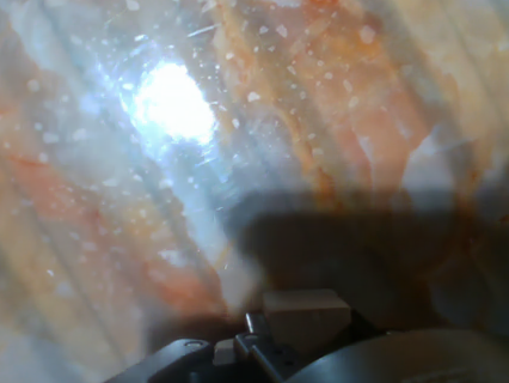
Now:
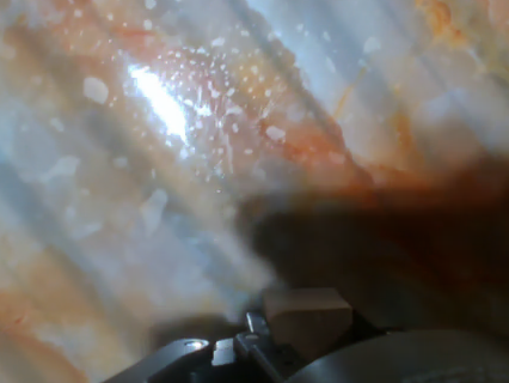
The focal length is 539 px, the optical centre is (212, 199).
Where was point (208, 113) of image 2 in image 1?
[92, 248]
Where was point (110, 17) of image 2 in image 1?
[7, 145]
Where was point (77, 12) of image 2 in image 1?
out of view
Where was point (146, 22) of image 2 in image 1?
[42, 154]
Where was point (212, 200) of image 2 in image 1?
[85, 333]
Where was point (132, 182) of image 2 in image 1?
[8, 306]
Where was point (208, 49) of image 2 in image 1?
[99, 188]
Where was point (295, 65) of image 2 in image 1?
[182, 214]
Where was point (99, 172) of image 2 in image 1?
out of view
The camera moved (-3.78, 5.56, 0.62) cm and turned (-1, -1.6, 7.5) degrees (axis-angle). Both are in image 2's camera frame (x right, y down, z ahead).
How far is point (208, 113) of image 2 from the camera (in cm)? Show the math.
Match in image 1: (92, 248)
Lens distortion: small
Corrected for the turn = (92, 248) rotated by (1, 1.6, -7.5) degrees = (115, 252)
Shift in y = 252 - 113 = 139 px
Pixels from centre = 252 - 199 = 53 px
Depth = (focal length * move down - pixels from centre * move ahead) / shift = (539 * 5.56 - 53 * 0.62) / 139 = (2996.84 - 32.86) / 139 = 2963.98 / 139 = 21.3 cm
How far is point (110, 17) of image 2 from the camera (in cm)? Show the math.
Match in image 1: (7, 145)
Lens distortion: small
Corrected for the turn = (7, 145) rotated by (1, 1.6, -7.5) degrees = (18, 162)
Shift in y = 162 - 17 = 145 px
Pixels from centre = 162 - 199 = -37 px
Depth = (focal length * move down - pixels from centre * move ahead) / shift = (539 * 5.56 - (-37) * 0.62) / 145 = (2996.84 - (-22.94)) / 145 = 3019.78 / 145 = 20.8 cm
